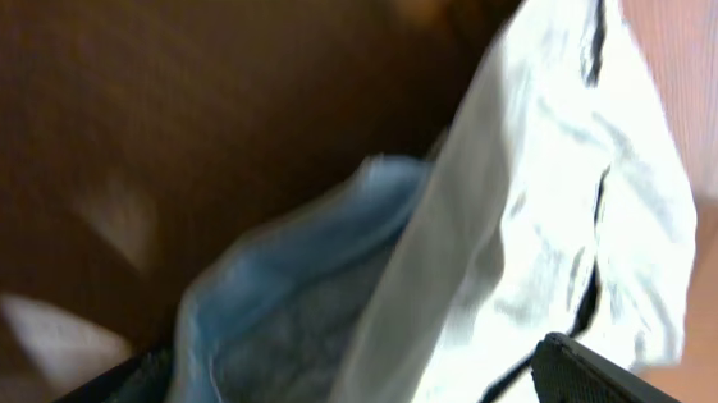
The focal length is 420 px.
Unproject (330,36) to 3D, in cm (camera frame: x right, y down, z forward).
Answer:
(-0.6, -3.8, 9.7)

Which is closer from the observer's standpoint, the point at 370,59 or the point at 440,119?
the point at 370,59

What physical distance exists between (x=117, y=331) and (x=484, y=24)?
130mm

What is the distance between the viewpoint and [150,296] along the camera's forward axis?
0.287 feet

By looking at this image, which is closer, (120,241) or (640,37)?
(120,241)

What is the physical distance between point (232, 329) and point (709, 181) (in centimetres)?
66.3

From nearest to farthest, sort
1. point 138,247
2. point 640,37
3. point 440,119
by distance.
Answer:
point 138,247 → point 440,119 → point 640,37

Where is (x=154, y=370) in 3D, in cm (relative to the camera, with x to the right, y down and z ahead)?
(-3.8, 3.2, 7.7)

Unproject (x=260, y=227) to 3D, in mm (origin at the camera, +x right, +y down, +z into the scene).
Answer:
(-24, 6, 100)

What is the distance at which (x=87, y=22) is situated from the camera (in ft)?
0.220

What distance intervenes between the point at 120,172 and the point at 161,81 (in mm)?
18

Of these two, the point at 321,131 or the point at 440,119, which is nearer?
the point at 321,131

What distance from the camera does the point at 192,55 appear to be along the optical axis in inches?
3.10

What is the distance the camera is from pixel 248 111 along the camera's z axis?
0.089m

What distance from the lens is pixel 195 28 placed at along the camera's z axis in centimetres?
7.8

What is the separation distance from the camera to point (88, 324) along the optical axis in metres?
0.081

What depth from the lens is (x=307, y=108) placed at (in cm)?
9.9

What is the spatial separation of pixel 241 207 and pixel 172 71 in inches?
1.27

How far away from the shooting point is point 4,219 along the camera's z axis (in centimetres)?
6.8

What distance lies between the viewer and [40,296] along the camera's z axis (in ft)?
0.244

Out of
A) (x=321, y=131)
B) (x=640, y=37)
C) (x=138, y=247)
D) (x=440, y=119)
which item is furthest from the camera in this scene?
(x=640, y=37)

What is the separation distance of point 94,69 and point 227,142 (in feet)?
0.087
